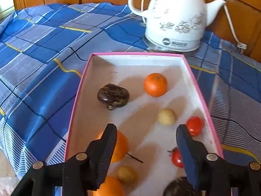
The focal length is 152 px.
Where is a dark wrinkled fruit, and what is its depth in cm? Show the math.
Position in the image: (113, 95)
Edge pixels: (103, 86), (124, 105)
Span in the image = sqrt((124 - 103)^2 + (105 - 86)^2) = 28 px
Real span ≈ 4.2 cm
Depth = focal length * real span / span in the image = 152 * 4.2 / 28 = 22.8 cm
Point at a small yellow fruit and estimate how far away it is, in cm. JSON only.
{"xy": [167, 117], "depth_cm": 20.7}
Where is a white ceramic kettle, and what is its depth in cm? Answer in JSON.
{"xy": [178, 16], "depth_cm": 29.0}
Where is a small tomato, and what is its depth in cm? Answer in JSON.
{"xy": [194, 125], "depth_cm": 19.8}
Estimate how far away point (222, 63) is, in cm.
35.4
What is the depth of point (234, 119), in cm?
22.3
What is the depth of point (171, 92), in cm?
26.6
